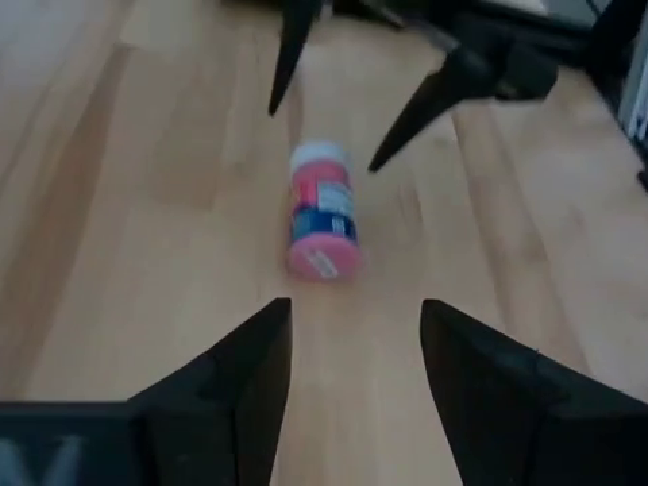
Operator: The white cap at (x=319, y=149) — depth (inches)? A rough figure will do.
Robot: Around 10 inches
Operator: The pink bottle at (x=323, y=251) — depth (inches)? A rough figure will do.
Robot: Around 9 inches
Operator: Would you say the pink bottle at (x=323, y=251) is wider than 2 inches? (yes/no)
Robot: No
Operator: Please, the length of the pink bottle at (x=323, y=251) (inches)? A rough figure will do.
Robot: Around 3 inches
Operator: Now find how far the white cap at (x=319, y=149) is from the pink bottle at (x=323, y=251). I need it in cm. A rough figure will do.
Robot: Around 7 centimetres
